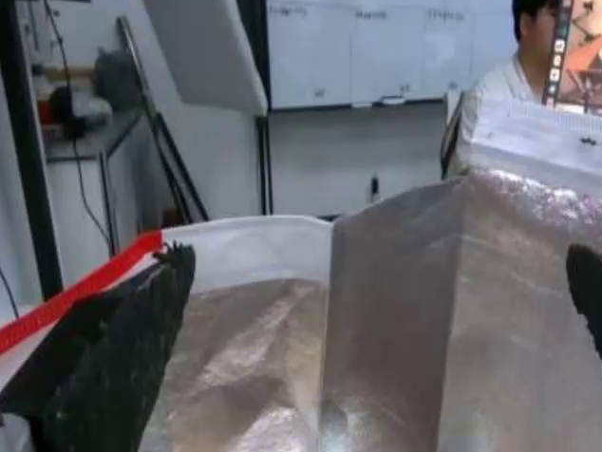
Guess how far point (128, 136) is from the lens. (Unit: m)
Its depth is about 2.2 meters.

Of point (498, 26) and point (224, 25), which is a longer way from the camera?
Point (498, 26) is deeper.

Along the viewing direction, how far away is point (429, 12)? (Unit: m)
Depth: 2.7 meters.

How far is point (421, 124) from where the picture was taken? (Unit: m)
I'd estimate 3.0 meters.

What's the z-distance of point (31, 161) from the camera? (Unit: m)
Close to 1.2 meters.

